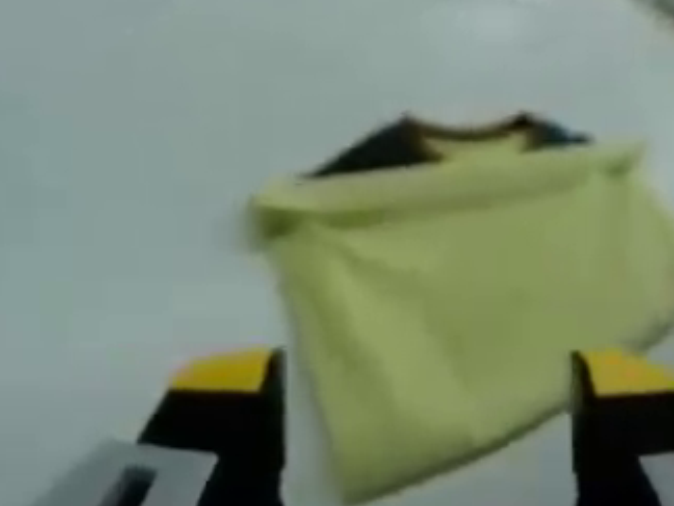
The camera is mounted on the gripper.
[request] I'd like to know the distance between the yellow garment at (469, 286) and the white bench at (50, 140).
[reply] I get 29.9 centimeters.
[request] Looking at this photo, is the yellow garment at (469, 286) or point (639, 184) farther from where the picture was taken?
[reply] Point (639, 184), by depth.
[request] dist point (196, 182) to point (419, 359)?
[reply] ~16.9 centimeters
[request] Tell me the distance between the camera and the white bench at (50, 140).
[reply] Somewhere near 25.8 centimeters.
